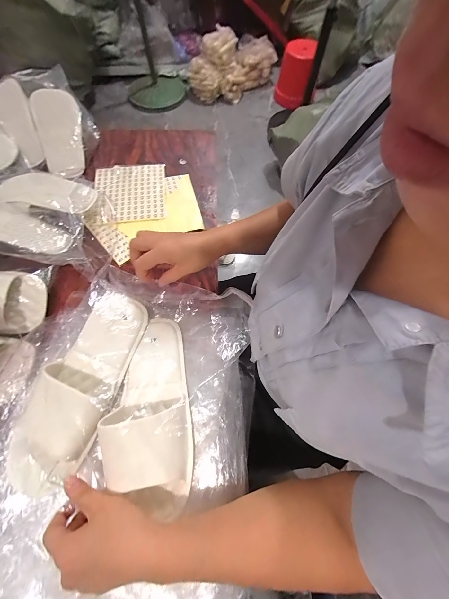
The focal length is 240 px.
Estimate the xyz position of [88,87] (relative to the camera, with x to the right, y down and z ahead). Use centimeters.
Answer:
(-90.6, -141.1, 159.6)

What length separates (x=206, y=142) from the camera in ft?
2.07

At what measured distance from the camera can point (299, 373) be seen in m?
0.24

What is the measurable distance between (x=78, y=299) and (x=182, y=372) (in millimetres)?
224

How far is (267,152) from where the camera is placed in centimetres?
163.6

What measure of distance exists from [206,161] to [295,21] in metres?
2.11

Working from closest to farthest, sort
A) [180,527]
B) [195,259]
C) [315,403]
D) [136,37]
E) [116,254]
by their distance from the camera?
[315,403] < [180,527] < [195,259] < [116,254] < [136,37]

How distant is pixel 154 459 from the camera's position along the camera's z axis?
0.30 m

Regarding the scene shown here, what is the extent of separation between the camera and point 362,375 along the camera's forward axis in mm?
180

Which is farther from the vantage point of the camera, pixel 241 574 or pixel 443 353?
pixel 241 574

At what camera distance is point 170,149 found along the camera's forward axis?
23.74 inches

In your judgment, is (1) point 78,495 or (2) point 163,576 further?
(1) point 78,495

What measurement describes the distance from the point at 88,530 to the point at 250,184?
5.185 ft

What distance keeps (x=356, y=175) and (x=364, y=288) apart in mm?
86

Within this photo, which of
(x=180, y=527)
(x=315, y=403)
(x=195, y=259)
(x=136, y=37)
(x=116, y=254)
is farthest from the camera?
(x=136, y=37)

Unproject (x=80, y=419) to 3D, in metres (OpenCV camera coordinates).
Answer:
(-0.181, 0.151, 0.302)

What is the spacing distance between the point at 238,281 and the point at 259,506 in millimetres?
454

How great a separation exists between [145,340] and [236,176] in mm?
1414

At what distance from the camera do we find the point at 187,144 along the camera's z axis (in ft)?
2.02

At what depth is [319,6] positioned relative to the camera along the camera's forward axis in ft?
5.55

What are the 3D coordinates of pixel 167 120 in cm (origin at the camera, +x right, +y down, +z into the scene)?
(-42.9, -134.1, 180.2)

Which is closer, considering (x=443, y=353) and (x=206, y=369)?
(x=443, y=353)

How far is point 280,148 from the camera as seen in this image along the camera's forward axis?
4.450 feet
